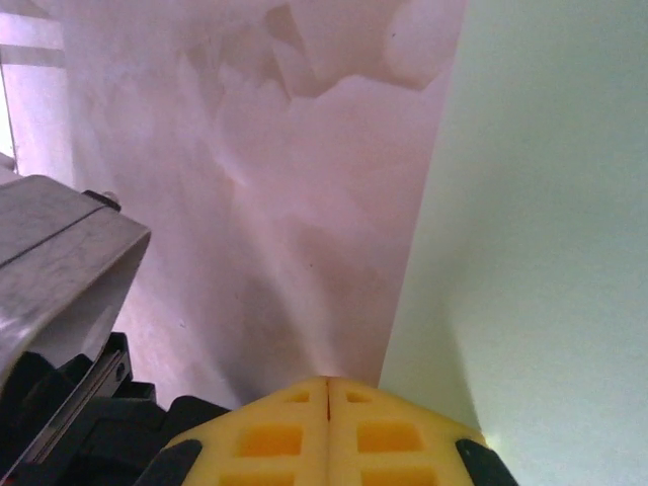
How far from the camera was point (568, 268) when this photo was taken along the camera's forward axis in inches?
2.43

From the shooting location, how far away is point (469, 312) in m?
0.07

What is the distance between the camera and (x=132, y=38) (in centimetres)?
14.0

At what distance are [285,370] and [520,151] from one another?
0.09m

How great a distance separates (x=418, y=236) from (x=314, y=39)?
4.8 centimetres

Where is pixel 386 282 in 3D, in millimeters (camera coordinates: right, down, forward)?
(14, 8, 87)

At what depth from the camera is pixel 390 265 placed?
3.36 inches

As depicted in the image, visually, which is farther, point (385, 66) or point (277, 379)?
point (277, 379)

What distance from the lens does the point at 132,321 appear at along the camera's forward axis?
0.688ft

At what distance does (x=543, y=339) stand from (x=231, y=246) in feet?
0.30

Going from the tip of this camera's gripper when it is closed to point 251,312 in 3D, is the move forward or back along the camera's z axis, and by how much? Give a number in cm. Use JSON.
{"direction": "forward", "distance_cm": 3.4}

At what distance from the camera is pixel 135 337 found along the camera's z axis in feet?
0.69

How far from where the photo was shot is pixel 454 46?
66mm

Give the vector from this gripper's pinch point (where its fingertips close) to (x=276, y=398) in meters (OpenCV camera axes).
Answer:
(-0.010, -0.005, -0.015)

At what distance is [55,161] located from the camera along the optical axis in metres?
0.24

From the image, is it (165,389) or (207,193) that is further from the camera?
(165,389)

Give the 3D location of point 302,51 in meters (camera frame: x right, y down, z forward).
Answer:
(-0.005, -0.044, 0.088)

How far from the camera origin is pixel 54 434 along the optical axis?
0.10 m

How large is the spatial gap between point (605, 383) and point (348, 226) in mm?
55

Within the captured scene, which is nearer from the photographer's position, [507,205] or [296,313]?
[507,205]

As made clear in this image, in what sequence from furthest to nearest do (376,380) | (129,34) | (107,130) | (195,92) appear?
(107,130), (129,34), (195,92), (376,380)

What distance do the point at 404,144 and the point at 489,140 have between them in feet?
0.05

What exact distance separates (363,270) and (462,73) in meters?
0.04

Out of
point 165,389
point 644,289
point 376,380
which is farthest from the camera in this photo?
point 165,389

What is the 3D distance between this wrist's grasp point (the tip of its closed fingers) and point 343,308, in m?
0.02

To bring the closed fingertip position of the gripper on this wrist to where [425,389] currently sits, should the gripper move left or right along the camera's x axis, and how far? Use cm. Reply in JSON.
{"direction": "right", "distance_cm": 2.1}

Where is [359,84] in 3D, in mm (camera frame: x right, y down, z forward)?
(7, -33, 80)
